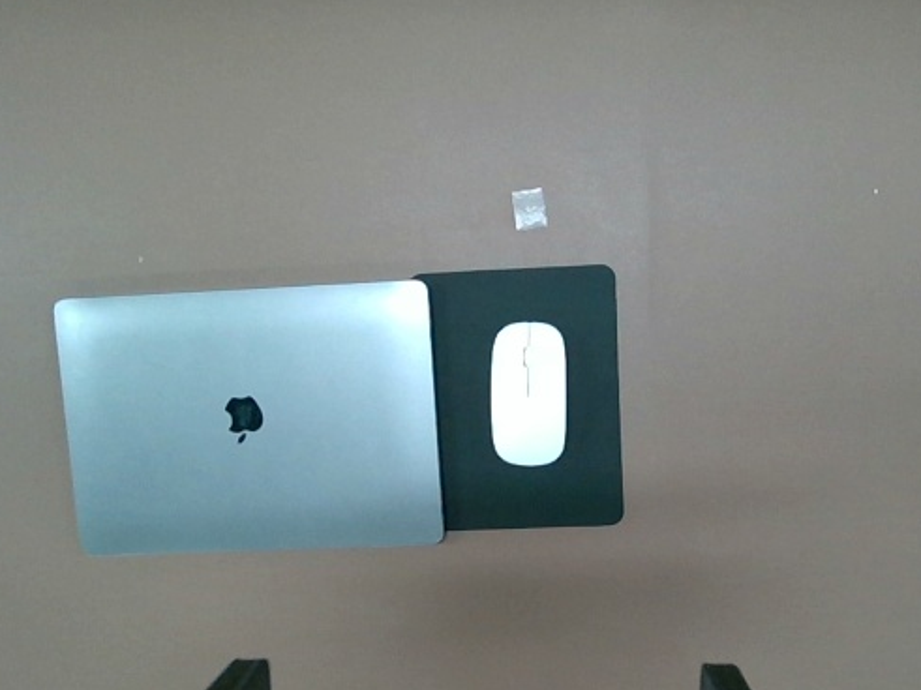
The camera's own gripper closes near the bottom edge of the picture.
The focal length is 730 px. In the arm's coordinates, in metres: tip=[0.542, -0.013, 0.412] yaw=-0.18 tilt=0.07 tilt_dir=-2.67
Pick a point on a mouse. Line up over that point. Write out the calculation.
Mouse: pixel (529, 389)
Where the gripper would land: (549, 416)
Error right in the image ≈ -0.014 m
Error up in the image ≈ 0.022 m
Image right, in the arm's axes = (cos(yaw), sin(yaw)) = (cos(-0.18), sin(-0.18)) = (0.984, -0.179)
Image up, in the arm's axes = (-sin(yaw), cos(yaw)) = (0.179, 0.984)
Move = error right × image right + error up × image up = -0.014 × (0.984, -0.179) + 0.022 × (0.179, 0.984) = (-0.010, 0.024) m
Goal = tip + move = (0.542, -0.013) + (-0.010, 0.024) = (0.532, 0.011) m
Distance to move = √((-0.010)² + 0.024²) = 0.026 m
Already lined up (within 0.02 m)? 0.026 ≥ 0.02, so no
